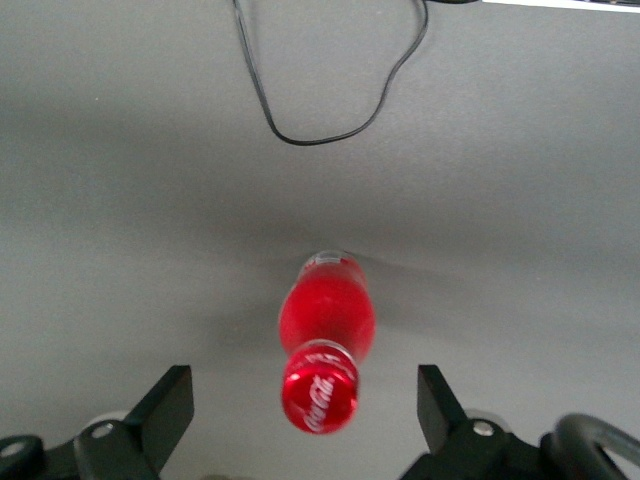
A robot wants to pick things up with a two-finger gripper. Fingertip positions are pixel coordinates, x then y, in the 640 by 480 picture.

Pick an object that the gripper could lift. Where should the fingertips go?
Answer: [[260, 353], [381, 362]]

